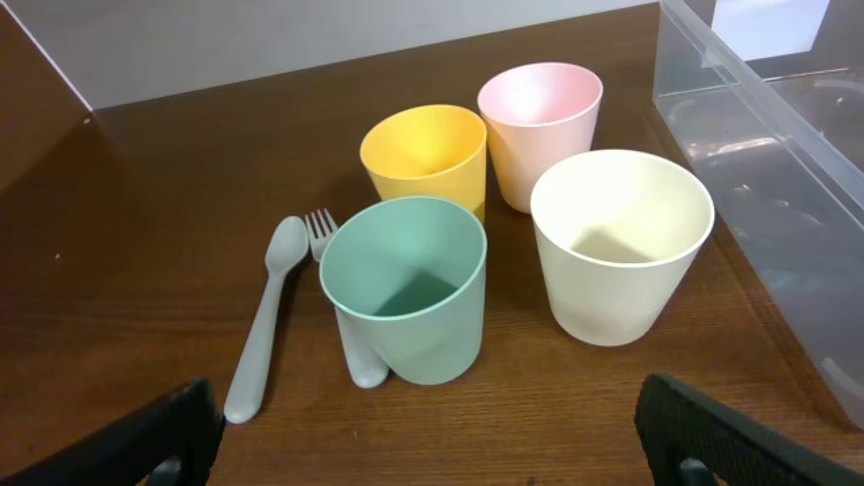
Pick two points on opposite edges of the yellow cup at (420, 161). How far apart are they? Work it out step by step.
Real size: about 7.2 cm
Endpoints: (362, 160), (484, 163)
Size in the image = sqrt((484 - 362)^2 + (163 - 160)^2) = 122 px
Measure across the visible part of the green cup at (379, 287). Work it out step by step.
Real size: about 7.3 cm
Endpoints: (323, 285), (484, 293)
Size in the image = sqrt((484 - 323)^2 + (293 - 285)^2) = 161 px
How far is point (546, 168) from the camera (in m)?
0.28
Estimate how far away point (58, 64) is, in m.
0.59
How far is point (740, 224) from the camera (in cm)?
26.9
